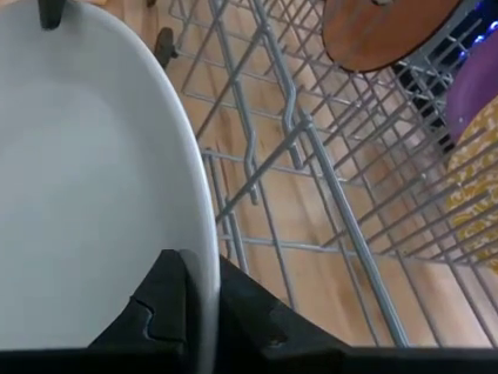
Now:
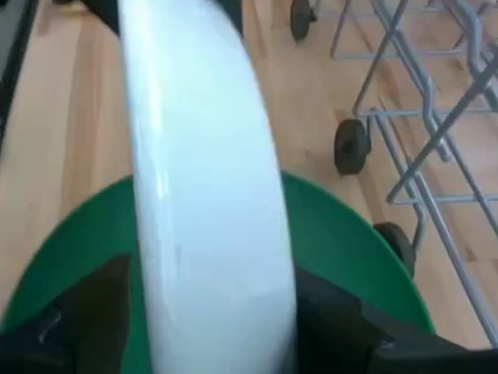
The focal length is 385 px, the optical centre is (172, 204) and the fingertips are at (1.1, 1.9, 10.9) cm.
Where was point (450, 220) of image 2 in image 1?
[251, 260]
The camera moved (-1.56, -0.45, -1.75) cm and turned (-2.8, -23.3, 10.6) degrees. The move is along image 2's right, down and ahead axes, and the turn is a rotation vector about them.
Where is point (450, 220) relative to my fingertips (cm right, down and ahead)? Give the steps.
In image 1: (251, 260)
Lens distortion: small
With the camera's turn undone = (251, 260) rotated by (2.8, 23.3, -10.6) degrees = (448, 215)
Shift in y = 215 - 220 = -5 px, too small to triangulate
Depth ~ 27.7 cm
Right of the camera ~ 20.2 cm
Down from the camera ~ 1.1 cm
Offset = (right, down, depth) - fingertips = (20.2, 1.1, 27.7) - (1.1, 1.9, 10.9) = (19.1, -0.8, 16.8) cm
Between the fingers? no
